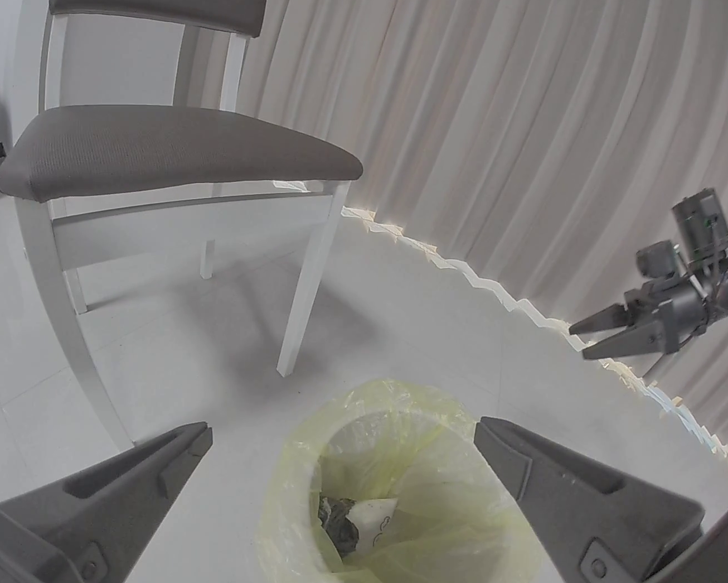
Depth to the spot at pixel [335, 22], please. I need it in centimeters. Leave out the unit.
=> 110.5
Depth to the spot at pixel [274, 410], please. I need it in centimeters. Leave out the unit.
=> 50.6
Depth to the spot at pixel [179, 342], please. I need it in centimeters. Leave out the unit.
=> 53.3
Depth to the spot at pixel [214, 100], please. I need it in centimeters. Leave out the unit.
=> 151.1
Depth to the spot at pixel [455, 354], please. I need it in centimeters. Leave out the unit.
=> 84.7
